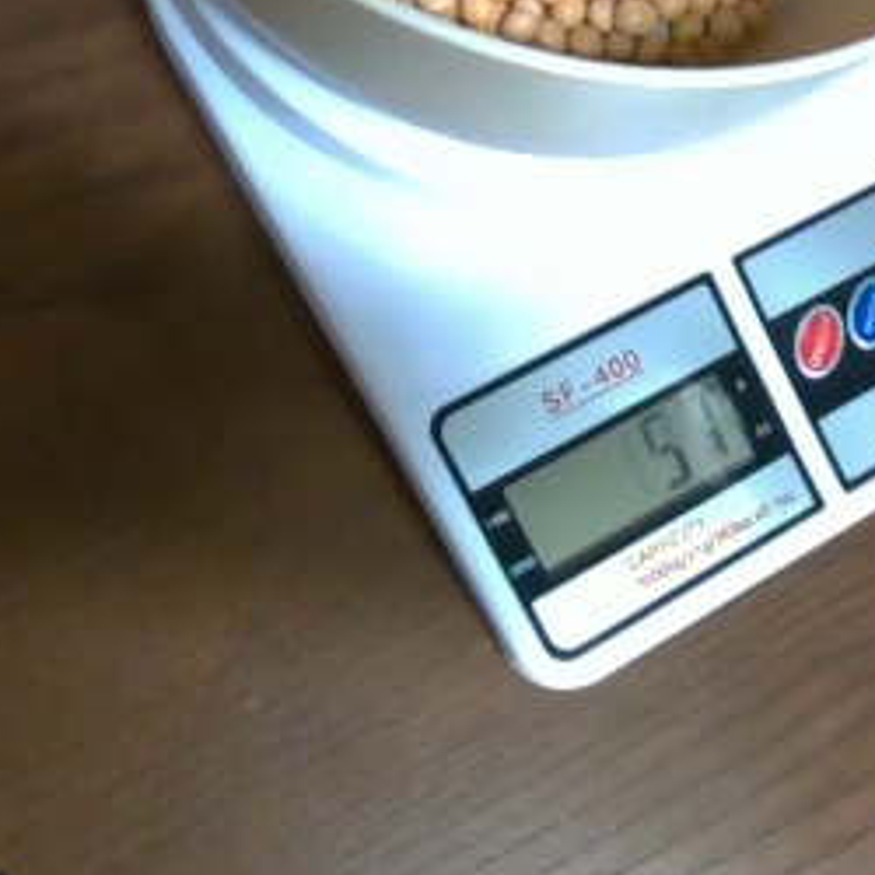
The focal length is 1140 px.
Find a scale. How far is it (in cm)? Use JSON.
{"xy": [684, 344], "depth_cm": 23.2}
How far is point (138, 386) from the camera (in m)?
0.224
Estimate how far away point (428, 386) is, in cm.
21.6
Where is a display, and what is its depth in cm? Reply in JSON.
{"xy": [670, 453], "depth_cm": 23.1}
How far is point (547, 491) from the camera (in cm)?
22.3
